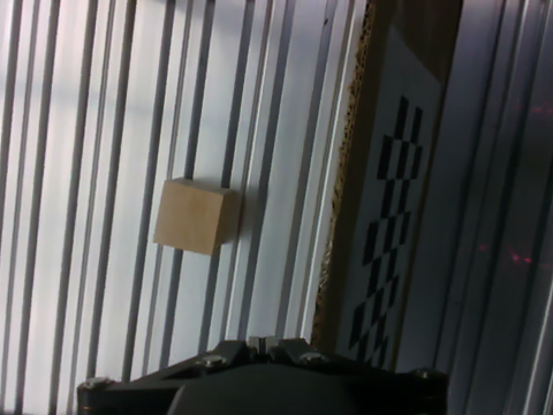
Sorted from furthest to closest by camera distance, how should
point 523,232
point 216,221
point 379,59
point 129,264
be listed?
point 129,264, point 523,232, point 216,221, point 379,59

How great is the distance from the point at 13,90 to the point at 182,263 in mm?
254

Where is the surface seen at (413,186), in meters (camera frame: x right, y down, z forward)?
(0.120, -0.019, 0.460)

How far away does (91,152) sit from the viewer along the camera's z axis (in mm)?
548

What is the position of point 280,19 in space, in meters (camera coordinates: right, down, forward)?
(0.004, -0.187, 0.516)

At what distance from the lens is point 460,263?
1.743 feet

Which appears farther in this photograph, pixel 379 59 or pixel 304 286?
pixel 304 286

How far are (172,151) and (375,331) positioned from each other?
27.3 centimetres

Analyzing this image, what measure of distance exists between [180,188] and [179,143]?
0.241 ft

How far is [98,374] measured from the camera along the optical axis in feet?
1.890

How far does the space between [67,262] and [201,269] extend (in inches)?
5.77

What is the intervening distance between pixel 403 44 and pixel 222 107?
23.9 cm

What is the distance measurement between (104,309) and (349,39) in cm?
38.2

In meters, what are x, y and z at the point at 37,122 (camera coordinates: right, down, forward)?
(-0.252, -0.089, 0.549)

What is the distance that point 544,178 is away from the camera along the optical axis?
51.4 centimetres

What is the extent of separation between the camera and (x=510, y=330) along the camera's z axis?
1.757 feet

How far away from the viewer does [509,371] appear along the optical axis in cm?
54.1

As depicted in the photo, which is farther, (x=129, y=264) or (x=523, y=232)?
(x=129, y=264)

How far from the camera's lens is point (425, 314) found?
54.0 cm

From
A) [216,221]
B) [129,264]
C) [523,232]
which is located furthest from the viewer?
[129,264]

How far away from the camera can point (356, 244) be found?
322 millimetres

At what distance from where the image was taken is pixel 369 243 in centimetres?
35.0
